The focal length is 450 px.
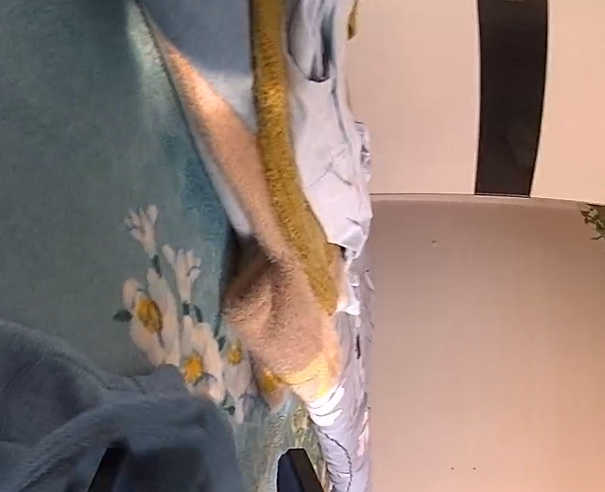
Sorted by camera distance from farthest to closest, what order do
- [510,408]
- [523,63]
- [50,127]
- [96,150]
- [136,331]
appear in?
[510,408], [523,63], [136,331], [96,150], [50,127]

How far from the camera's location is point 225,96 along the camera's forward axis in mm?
251

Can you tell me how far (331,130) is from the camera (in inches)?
13.69

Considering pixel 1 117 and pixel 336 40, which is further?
pixel 336 40

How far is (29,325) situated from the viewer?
13.9cm

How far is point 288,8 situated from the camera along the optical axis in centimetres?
23.4

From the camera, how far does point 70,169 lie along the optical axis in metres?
0.170

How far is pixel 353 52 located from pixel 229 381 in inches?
60.80

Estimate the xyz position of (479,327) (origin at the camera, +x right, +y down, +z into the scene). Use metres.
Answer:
(1.196, 0.477, 2.811)

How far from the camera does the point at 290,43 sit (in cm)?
25.5

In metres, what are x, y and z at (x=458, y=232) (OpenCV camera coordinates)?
(1.230, -0.145, 3.410)

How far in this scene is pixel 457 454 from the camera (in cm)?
225.8

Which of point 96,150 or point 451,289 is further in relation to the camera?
point 451,289

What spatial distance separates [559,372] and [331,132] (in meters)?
2.825

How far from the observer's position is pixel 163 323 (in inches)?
9.72

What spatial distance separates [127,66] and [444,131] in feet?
5.863

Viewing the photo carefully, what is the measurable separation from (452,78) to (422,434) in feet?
6.115

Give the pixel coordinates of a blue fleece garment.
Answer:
(17,454)
